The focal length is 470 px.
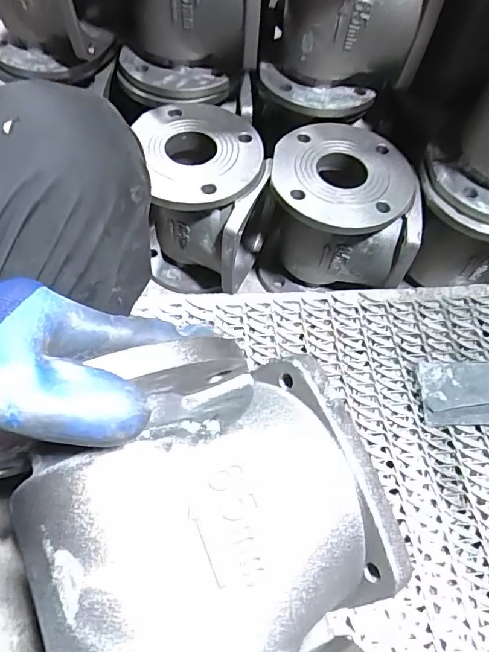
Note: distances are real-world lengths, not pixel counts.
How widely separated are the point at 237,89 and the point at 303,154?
0.514 feet

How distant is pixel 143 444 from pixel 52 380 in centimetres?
6.2

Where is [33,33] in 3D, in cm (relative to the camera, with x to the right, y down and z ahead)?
(-26.8, -37.1, 59.1)

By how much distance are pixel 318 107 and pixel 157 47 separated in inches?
8.95

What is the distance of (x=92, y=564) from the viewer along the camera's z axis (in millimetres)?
204

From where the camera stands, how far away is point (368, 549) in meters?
0.254

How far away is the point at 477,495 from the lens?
15.57 inches

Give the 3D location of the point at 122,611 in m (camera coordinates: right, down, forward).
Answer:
(-0.052, 0.122, 0.200)

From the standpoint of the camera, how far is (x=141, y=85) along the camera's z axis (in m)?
0.614

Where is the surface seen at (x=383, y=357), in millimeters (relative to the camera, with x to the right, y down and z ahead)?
(136, 30, 454)

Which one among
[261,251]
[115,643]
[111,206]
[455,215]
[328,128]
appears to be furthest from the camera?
[261,251]

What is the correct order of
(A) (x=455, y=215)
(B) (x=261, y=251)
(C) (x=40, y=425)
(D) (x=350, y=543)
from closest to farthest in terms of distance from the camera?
(C) (x=40, y=425), (D) (x=350, y=543), (A) (x=455, y=215), (B) (x=261, y=251)

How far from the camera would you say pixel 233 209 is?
0.556 m

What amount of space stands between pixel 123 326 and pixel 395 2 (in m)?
0.504

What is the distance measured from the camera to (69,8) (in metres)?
0.541

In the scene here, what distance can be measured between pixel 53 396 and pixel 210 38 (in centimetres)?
57.3

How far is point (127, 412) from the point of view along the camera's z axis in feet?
0.618

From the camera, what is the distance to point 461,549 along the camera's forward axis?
0.374 m

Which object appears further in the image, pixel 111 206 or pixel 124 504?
pixel 111 206

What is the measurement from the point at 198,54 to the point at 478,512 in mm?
608

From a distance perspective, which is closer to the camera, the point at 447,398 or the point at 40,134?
the point at 40,134

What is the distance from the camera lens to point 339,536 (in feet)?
0.803

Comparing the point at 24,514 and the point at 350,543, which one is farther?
the point at 350,543
